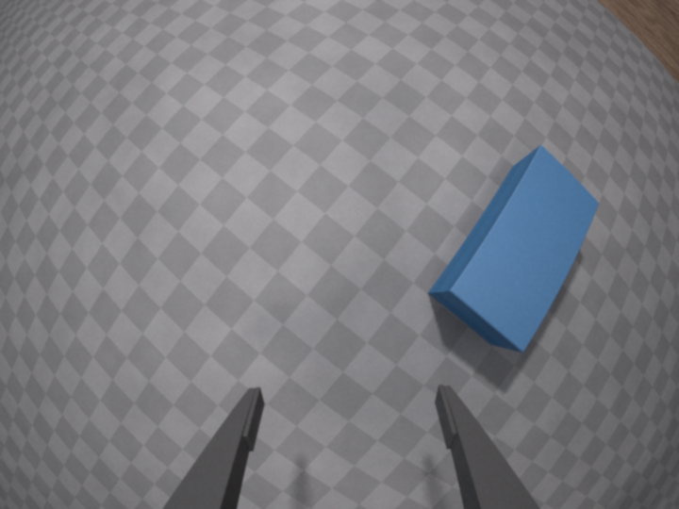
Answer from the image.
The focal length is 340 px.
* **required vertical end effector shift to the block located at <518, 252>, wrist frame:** Up by 1.4 inches
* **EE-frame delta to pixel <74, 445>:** Left by 8.4 inches, down by 4.2 inches and forward by 0.2 inches
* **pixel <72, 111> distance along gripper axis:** 5.9 inches
